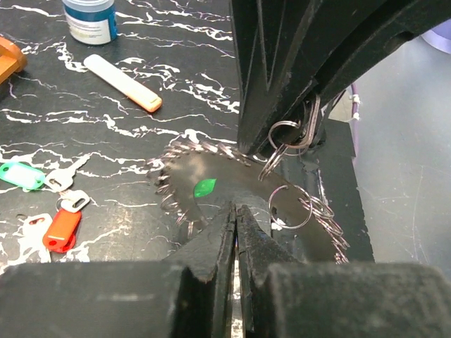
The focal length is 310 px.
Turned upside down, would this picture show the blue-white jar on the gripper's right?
yes
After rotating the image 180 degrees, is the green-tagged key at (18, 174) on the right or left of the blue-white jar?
right
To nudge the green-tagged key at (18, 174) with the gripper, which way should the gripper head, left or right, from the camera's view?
left
